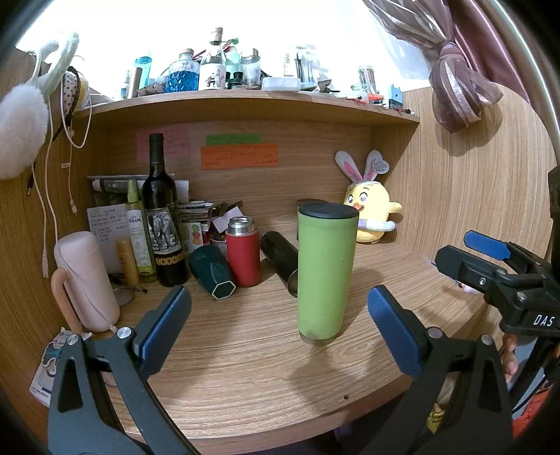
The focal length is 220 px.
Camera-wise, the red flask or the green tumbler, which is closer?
The green tumbler.
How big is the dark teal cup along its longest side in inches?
~4.2 inches.
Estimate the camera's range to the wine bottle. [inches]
~13.4 inches.
